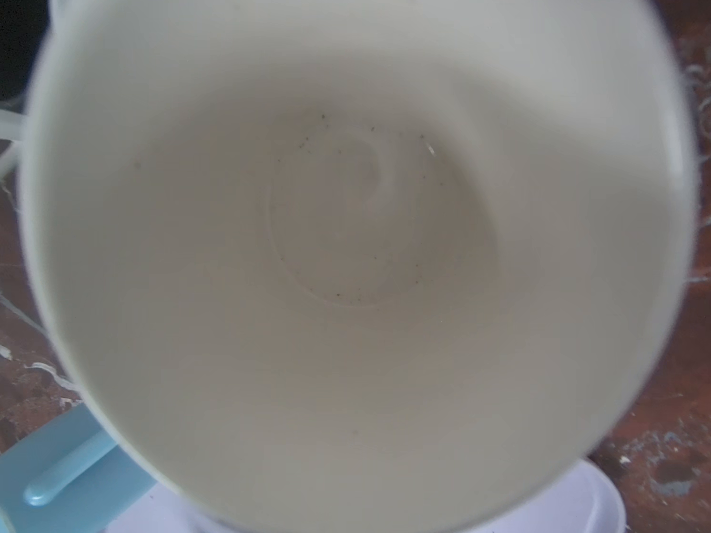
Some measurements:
greater camera distance (the point at 306,521, the point at 705,235) - the point at 705,235
depth to the point at 7,519 - 16.6 cm
spatial distance the point at 705,235 to the point at 617,467 - 12.3 cm
